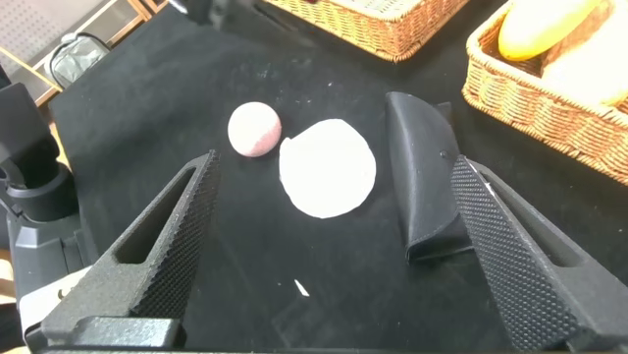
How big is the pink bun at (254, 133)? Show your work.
Actual size ≈ 6.7 cm
Endpoints: (254, 102), (254, 156)
Size in the image = 156 − 102 = 54 px
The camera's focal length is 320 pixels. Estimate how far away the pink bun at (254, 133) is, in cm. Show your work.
Depth = focal length × actual size ÷ size in the image = 320 × 6.7 ÷ 54 = 39.7 cm
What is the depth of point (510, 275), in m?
0.083
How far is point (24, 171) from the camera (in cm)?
45.3
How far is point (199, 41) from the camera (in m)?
0.596
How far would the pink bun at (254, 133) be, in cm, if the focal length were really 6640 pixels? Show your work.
Depth = focal length × actual size ÷ size in the image = 6640 × 6.7 ÷ 54 = 823.9 cm
